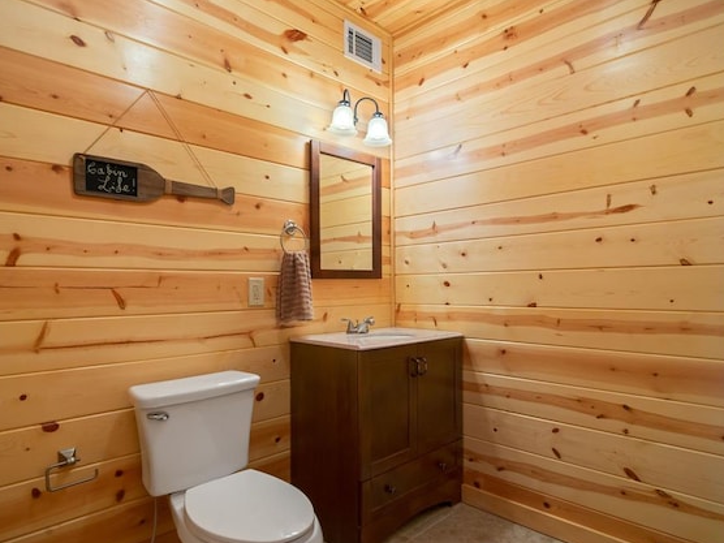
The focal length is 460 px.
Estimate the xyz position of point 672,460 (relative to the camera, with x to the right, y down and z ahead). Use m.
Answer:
(1.16, 0.70, 1.72)

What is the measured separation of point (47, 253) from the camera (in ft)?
4.81

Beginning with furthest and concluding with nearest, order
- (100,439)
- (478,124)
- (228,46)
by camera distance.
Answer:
1. (478,124)
2. (228,46)
3. (100,439)

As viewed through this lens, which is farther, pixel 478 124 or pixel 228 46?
pixel 478 124

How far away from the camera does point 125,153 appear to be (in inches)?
64.5

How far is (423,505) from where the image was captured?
209cm

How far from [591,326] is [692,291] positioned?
0.37 meters

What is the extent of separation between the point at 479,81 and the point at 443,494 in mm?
2031

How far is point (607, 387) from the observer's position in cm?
186

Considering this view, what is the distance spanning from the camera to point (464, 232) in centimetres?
232

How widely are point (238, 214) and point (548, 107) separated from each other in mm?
1449

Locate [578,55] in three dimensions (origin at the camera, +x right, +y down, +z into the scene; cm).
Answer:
(92, -92, 196)

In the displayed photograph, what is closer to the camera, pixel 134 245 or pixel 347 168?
pixel 134 245

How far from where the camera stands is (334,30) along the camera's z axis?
2.37m

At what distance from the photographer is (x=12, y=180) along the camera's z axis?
141cm

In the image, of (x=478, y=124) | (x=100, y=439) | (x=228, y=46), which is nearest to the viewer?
(x=100, y=439)

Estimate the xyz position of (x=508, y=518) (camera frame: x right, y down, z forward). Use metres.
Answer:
(0.68, 1.16, 2.14)

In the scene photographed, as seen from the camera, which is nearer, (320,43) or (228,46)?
(228,46)

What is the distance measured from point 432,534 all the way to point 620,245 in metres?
1.46

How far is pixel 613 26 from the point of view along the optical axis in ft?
6.11

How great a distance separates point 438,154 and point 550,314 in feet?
3.33

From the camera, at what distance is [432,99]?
2.48 m

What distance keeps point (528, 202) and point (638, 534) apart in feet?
4.63
